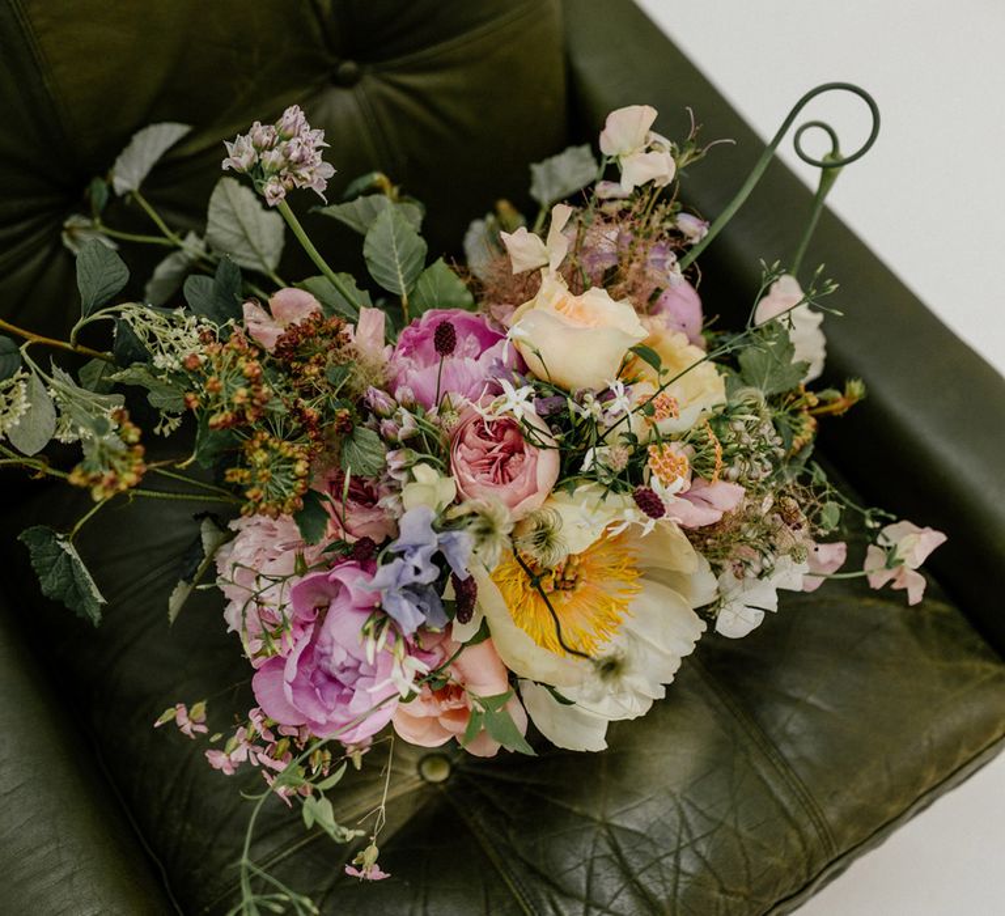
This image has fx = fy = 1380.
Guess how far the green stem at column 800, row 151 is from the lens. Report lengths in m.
Around 0.630m.

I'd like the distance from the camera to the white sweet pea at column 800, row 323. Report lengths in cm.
I'd say 71.4cm.

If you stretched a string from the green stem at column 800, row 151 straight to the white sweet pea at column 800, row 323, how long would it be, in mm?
About 111mm apart.

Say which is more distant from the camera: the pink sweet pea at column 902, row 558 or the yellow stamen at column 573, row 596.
The pink sweet pea is more distant.

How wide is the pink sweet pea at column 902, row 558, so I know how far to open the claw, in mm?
Approximately 37mm.

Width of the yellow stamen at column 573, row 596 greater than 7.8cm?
No.

